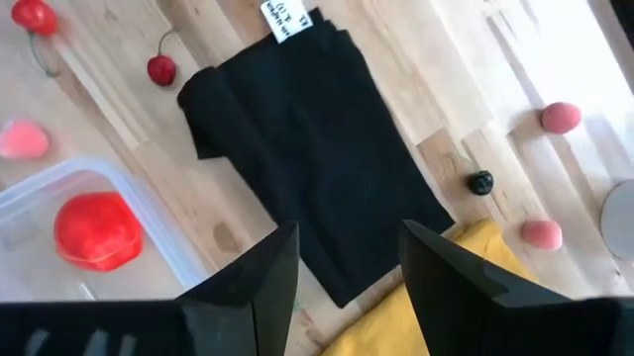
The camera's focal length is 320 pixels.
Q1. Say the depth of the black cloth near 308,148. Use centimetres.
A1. Its depth is about 28 cm.

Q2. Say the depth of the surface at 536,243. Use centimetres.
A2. Its depth is about 32 cm.

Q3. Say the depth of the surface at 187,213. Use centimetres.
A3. Its depth is about 28 cm.

